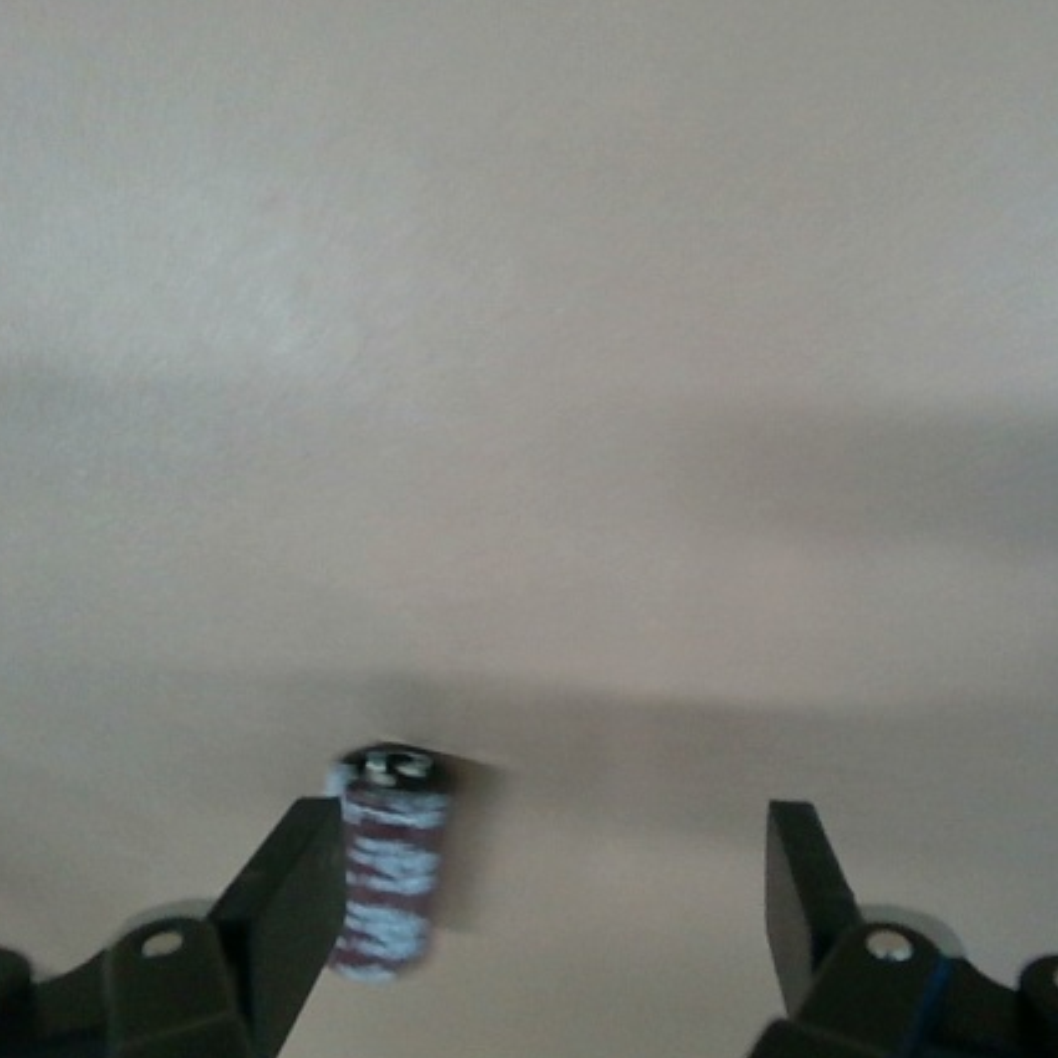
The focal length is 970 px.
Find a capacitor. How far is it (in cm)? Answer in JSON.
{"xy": [392, 787], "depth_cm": 22.3}
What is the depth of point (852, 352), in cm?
22.6
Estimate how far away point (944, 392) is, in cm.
22.7
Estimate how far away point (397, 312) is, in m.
0.229
